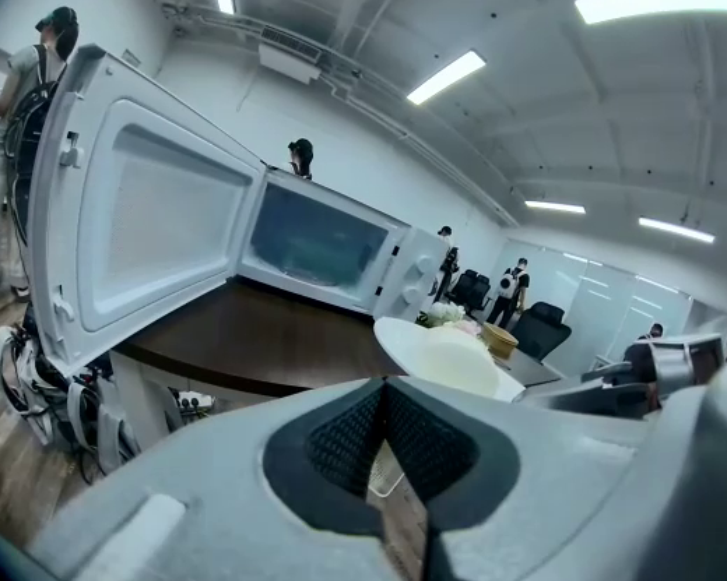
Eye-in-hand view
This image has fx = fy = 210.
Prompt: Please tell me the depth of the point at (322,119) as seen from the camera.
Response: Roughly 299.4 centimetres.

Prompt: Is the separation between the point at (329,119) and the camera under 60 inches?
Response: No.

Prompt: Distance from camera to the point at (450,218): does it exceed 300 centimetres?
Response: Yes.

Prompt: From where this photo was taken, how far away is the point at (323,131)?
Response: Roughly 308.3 centimetres.

